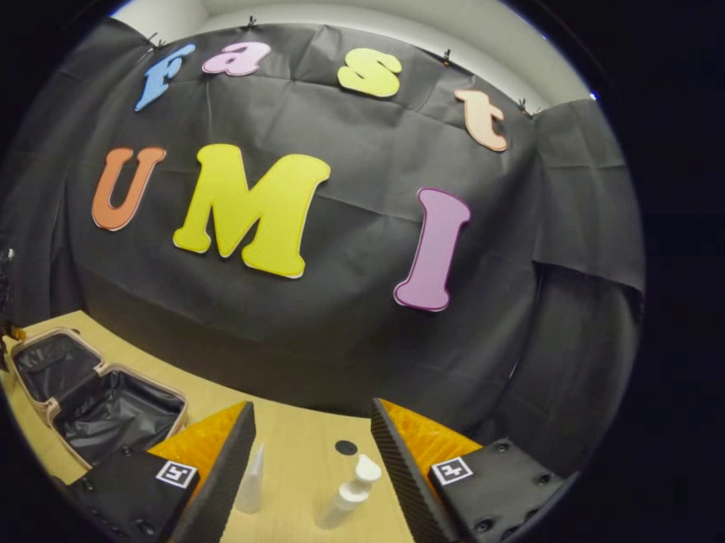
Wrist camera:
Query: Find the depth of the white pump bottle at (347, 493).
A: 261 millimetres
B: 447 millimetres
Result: A
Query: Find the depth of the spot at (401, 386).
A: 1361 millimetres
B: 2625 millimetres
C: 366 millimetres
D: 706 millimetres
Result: D
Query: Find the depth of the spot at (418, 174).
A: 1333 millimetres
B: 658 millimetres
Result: B
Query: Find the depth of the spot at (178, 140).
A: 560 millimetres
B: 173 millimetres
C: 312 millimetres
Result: A
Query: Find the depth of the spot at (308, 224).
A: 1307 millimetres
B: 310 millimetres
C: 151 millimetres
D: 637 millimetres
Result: D
